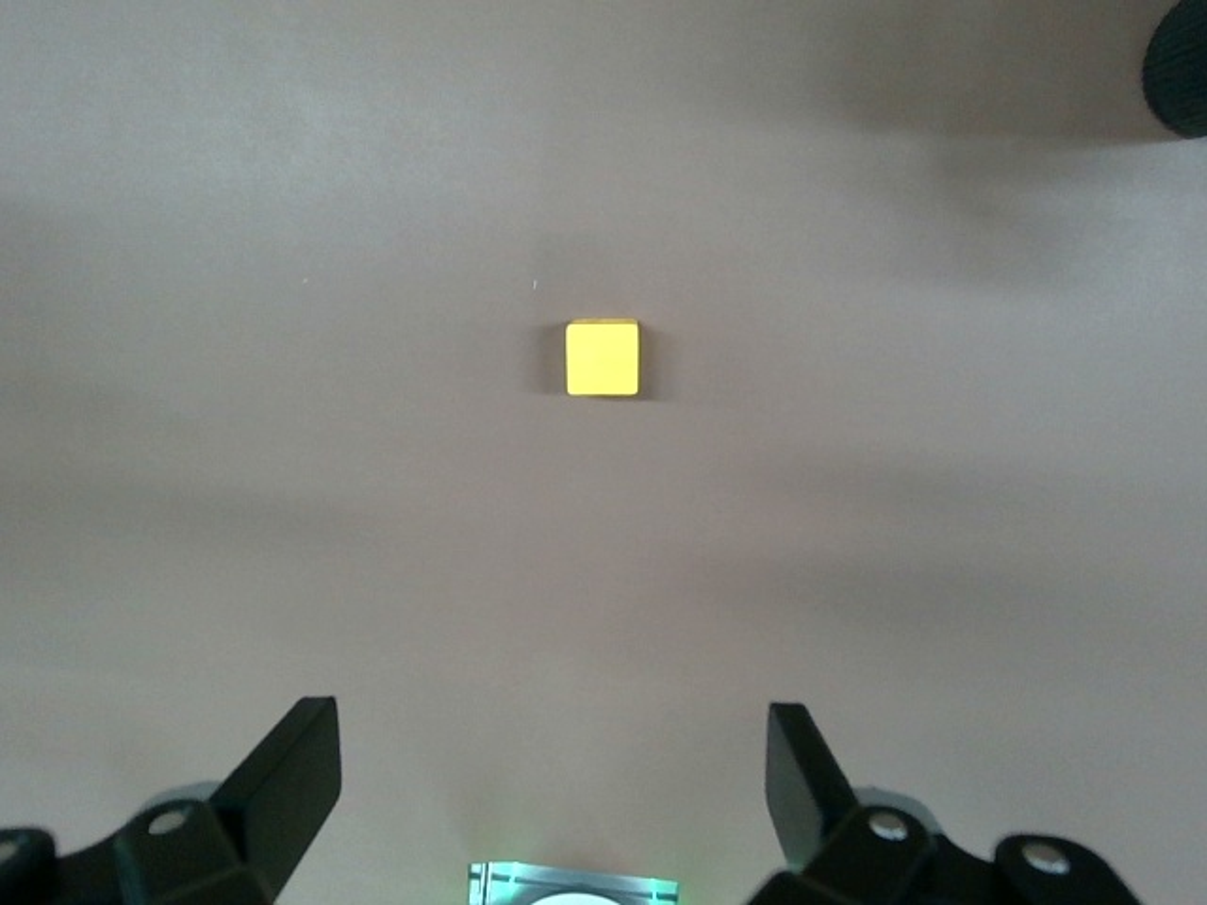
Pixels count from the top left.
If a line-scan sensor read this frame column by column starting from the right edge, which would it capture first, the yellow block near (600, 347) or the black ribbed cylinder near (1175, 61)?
the black ribbed cylinder
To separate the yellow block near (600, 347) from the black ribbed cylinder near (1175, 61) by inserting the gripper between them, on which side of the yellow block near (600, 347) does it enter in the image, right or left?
right
